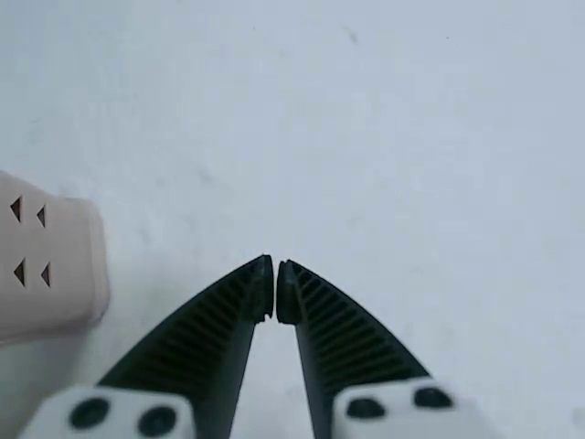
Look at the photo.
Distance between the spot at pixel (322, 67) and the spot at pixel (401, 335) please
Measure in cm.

15.1 cm

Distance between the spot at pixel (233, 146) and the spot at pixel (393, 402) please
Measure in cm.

17.9 cm

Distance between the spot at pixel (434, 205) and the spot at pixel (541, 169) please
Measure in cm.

5.8 cm

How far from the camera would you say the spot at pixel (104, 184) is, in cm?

23.3 cm

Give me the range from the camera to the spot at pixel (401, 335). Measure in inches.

8.1 in

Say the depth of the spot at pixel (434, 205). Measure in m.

0.217 m

